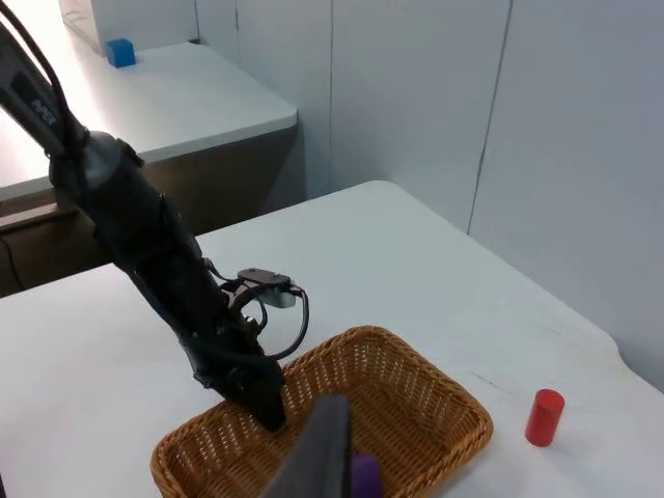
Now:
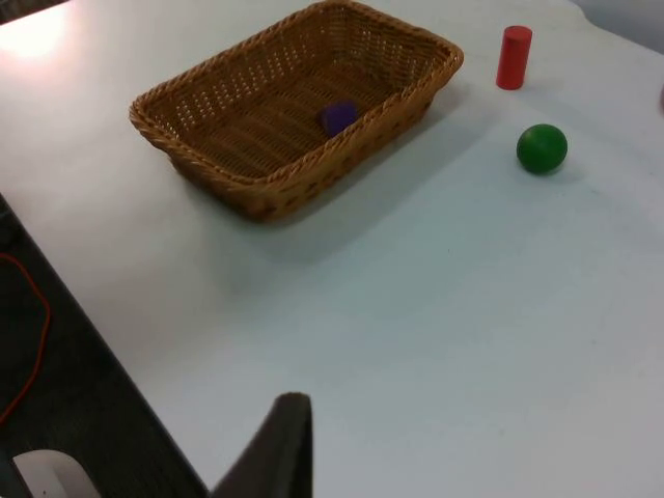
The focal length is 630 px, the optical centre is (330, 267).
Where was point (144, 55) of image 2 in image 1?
hidden
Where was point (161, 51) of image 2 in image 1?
hidden
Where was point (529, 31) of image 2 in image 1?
[561, 398]
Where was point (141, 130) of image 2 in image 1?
[159, 487]
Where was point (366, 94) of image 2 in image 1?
[392, 431]
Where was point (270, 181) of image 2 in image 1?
out of view
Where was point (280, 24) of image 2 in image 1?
[315, 351]
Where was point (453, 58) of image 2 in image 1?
[483, 428]
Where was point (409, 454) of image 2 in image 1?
out of view
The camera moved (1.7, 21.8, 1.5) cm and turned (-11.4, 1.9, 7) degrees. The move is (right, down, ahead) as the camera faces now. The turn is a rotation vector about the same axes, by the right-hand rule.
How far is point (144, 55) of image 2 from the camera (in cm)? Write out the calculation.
Match in image 1: hidden, so can't triangulate
Depth by eye ≈ 76.9 cm
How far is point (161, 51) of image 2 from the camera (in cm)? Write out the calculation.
Match in image 1: hidden, so can't triangulate
Depth by eye ≈ 77.5 cm
